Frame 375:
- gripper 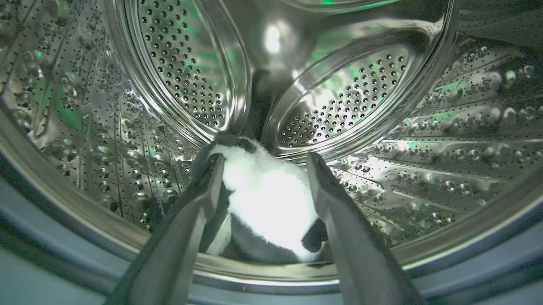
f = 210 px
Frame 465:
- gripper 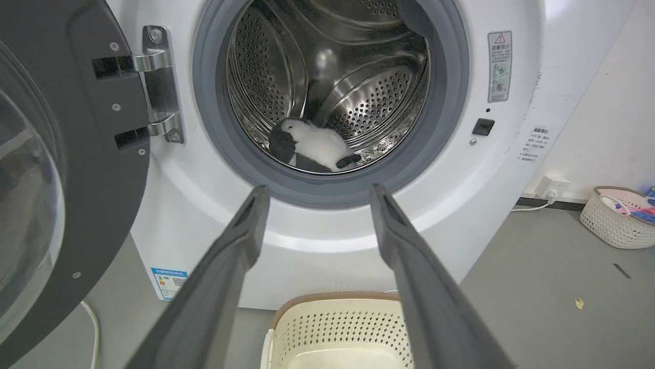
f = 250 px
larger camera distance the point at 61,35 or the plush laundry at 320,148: the plush laundry at 320,148
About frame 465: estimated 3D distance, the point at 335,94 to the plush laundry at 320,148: 24 centimetres
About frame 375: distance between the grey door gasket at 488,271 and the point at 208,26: 42 centimetres
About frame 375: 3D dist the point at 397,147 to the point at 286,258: 27 centimetres
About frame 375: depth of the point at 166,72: 37 centimetres
